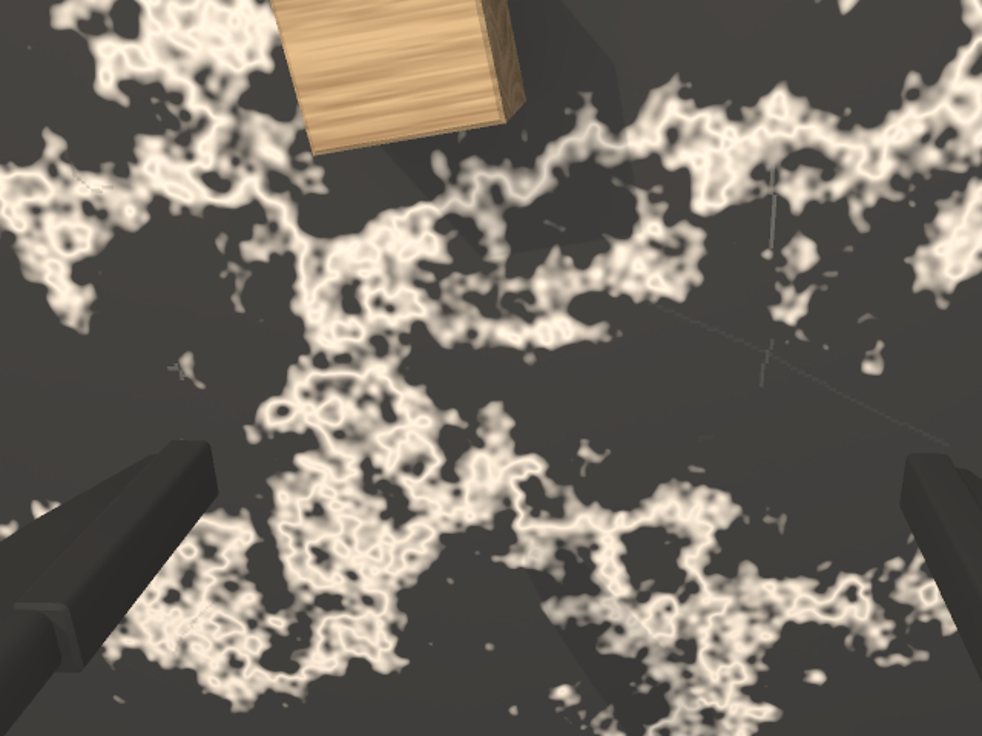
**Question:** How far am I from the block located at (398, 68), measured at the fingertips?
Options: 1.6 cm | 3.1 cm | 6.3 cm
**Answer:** 6.3 cm

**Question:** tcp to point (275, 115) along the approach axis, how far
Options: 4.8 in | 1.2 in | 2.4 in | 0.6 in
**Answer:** 2.4 in

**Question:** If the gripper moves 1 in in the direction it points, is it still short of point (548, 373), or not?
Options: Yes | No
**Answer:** Yes

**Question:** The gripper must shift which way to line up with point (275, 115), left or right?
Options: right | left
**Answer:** left

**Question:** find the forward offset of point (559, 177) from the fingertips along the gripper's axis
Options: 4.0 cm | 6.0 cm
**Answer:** 6.0 cm

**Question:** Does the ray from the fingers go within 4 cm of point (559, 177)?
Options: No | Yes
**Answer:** Yes

